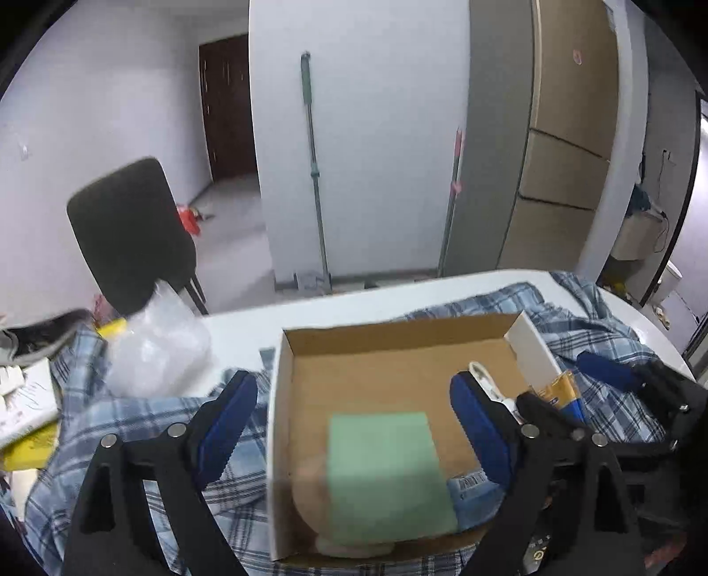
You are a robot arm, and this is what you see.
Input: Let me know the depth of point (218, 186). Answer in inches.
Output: 124.4 inches
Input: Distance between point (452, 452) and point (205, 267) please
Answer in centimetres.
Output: 195.5 centimetres
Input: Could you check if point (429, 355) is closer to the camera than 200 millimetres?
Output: no
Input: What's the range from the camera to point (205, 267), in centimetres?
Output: 173.3 centimetres
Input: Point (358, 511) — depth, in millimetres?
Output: 119 millimetres
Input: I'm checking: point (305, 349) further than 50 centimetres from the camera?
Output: no
